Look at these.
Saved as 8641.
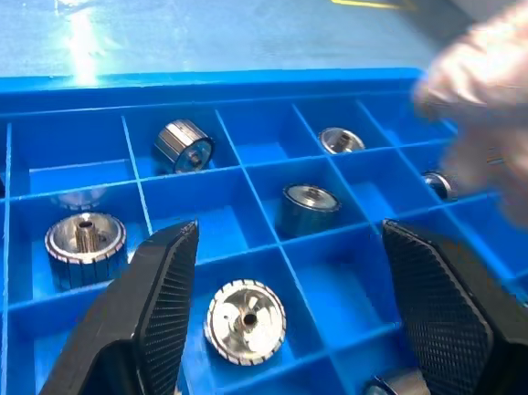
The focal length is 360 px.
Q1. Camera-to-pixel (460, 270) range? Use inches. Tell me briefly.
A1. In camera coordinates, pixel (460, 270) has a depth of 2.9 in.

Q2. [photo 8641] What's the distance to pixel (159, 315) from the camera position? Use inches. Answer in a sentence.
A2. From where the picture was taken, pixel (159, 315) is about 2.7 in away.

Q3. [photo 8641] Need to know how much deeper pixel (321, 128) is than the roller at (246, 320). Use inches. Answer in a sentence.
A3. The additional distance from the camera to pixel (321, 128), beyond the roller at (246, 320), is 4.1 in.

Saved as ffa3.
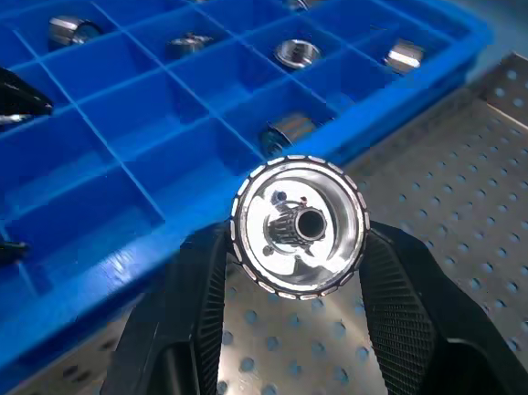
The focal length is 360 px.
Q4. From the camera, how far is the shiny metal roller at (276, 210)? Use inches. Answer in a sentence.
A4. The z-distance from the camera to the shiny metal roller at (276, 210) is 3.9 in.

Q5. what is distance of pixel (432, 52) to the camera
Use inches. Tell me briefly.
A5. Looking through the camera, pixel (432, 52) is about 10.7 in away.

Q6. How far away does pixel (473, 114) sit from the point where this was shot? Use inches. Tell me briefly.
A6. Along the camera's viewing axis, pixel (473, 114) is 11.4 in out.

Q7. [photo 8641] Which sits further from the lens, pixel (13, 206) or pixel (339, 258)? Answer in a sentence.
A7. Seen from the camera, of pixel (339, 258) and pixel (13, 206) the further one is pixel (339, 258).

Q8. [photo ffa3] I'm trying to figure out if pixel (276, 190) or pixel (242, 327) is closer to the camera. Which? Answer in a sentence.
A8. Between pixel (276, 190) and pixel (242, 327), the one closer to the camera is pixel (276, 190).

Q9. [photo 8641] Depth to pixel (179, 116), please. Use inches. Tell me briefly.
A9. Along the camera's viewing axis, pixel (179, 116) is 8.6 in out.

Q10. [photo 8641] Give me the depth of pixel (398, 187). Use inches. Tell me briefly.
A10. The image puts pixel (398, 187) at a depth of 9.7 in.

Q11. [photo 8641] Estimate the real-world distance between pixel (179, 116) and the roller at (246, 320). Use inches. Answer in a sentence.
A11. A string stretched from pixel (179, 116) to the roller at (246, 320) would measure 5.0 in.

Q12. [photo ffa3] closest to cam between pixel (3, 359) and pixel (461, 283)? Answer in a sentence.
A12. Checking pixel (3, 359) against pixel (461, 283), the one with less depth is pixel (3, 359).

